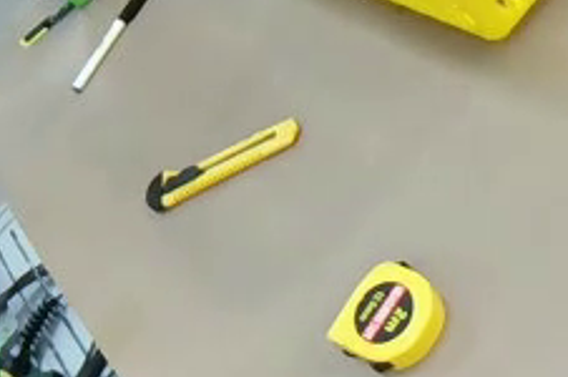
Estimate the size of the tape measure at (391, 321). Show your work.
True size ≈ 5.8 cm
Edges: (365, 361), (421, 278)
Size in the image = sqrt((421 - 365)^2 + (361 - 278)^2) = 100 px
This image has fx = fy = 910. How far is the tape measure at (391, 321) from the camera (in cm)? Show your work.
Depth = focal length * true size / size in the image = 910 * 5.8 / 100 = 52.8 cm
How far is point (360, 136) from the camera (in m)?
0.65
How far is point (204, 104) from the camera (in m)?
0.77
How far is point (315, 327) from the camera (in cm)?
56.9
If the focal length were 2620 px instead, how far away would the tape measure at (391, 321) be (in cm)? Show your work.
Depth = focal length * true size / size in the image = 2620 * 5.8 / 100 = 152.0 cm
